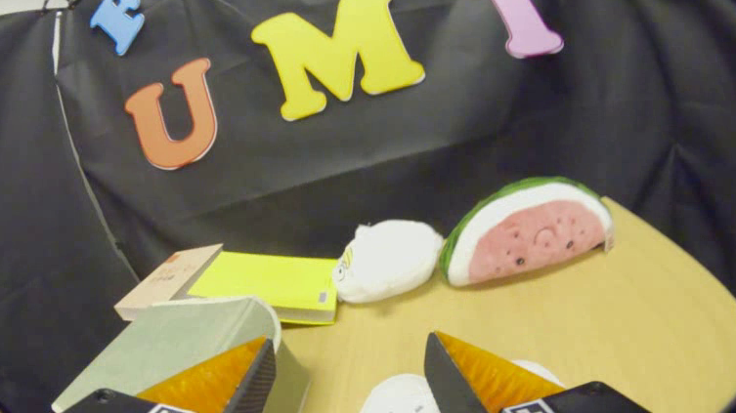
closer: the watermelon-slice plush located at x=532, y=229 or the spot at pixel x=584, y=182: The watermelon-slice plush located at x=532, y=229
the spot at pixel x=560, y=263 depth from viewpoint: 44.8 centimetres
depth reading for the yellow-green notebook located at x=272, y=281: 50.8 centimetres
spatial distance the tan book located at x=168, y=281 to the yellow-green notebook located at x=272, y=281: 21.4 centimetres
more distant: the spot at pixel x=220, y=200 or the tan book located at x=168, y=281: The spot at pixel x=220, y=200
the spot at pixel x=357, y=259 / the watermelon-slice plush located at x=532, y=229 distance: 27.5 centimetres
the white plush toy located at x=390, y=259 observed depth: 47.1 centimetres
camera depth of the spot at pixel x=496, y=118: 65.2 centimetres
